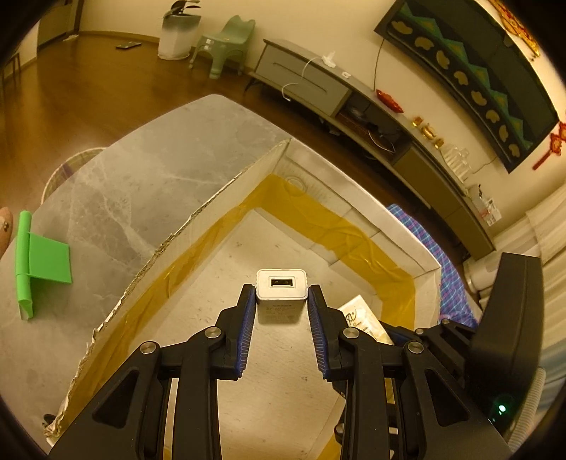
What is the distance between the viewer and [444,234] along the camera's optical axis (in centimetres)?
147.7

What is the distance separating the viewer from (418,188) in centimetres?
121.0

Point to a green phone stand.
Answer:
(39,258)

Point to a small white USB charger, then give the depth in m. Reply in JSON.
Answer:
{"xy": [281, 288], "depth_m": 0.112}

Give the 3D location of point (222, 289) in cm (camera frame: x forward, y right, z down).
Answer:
(22.0, -6.0, 5.8)

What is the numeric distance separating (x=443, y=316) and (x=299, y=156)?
378mm

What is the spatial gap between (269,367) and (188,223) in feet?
0.564

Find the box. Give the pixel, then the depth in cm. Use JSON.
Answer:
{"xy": [221, 194], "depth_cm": 13.2}

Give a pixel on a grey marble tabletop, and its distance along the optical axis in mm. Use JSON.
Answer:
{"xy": [142, 184], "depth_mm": 237}

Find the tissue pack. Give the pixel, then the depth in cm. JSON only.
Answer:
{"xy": [361, 317], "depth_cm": 16.1}

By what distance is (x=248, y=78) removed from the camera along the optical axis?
1.454m

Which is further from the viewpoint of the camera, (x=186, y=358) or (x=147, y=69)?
(x=147, y=69)

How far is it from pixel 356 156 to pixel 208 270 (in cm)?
147.5

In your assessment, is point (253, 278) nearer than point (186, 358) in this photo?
No

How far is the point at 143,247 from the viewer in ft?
0.676

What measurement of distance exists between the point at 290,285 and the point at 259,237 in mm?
158

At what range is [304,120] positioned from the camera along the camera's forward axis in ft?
4.596

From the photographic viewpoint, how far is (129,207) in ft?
0.712

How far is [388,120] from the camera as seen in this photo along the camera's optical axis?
126.4cm

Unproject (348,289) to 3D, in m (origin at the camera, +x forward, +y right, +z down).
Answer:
(0.281, 0.095, 0.074)

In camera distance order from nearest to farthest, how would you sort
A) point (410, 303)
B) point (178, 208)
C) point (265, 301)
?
1. point (265, 301)
2. point (410, 303)
3. point (178, 208)

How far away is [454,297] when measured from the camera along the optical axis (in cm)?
34.7
